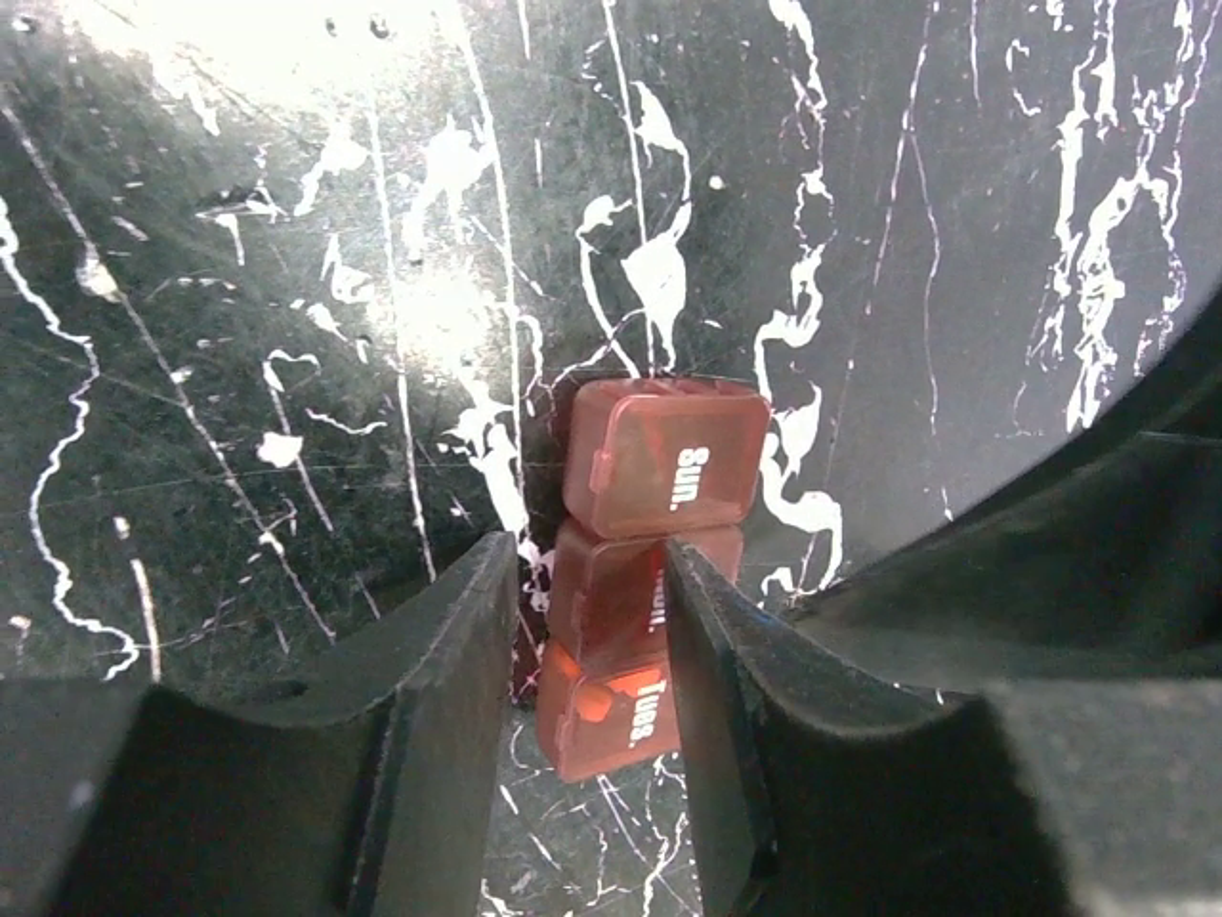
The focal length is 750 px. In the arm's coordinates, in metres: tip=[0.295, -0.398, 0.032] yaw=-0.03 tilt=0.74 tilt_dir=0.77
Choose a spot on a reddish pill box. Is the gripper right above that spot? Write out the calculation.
Reddish pill box: pixel (663, 449)
Going straight down, the gripper lands at: (587, 555)
Error right in the image ≈ 0.011 m
Error up in the image ≈ 0.023 m
Image right, in the arm's axes = (cos(yaw), sin(yaw)) = (cos(-0.03), sin(-0.03)) = (1.000, -0.030)
Image up, in the arm's axes = (-sin(yaw), cos(yaw)) = (0.030, 1.000)
Move = error right · image right + error up · image up = 0.011 · (1.000, -0.030) + 0.023 · (0.030, 1.000) = (0.012, 0.023) m
New position = tip + move = (0.295, -0.398) + (0.012, 0.023) = (0.307, -0.375) m
Distance to move = √(0.012² + 0.023²) = 0.026 m
Lined up (within 0.02 m)? 0.026 ≥ 0.02, so no
